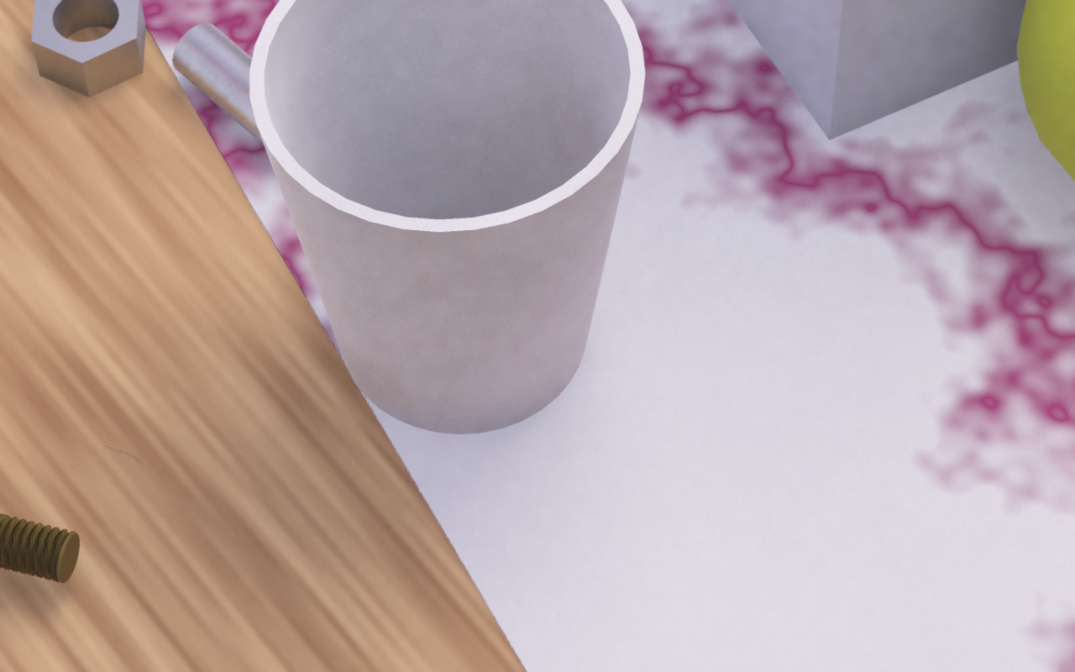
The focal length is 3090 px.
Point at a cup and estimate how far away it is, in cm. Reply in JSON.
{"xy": [453, 152], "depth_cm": 71.0}
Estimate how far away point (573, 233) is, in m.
0.639
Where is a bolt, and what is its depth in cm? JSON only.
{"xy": [38, 548], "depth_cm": 66.9}
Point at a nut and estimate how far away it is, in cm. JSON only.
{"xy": [91, 57], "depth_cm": 75.1}
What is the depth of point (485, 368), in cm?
67.4
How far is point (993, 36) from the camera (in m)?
0.748
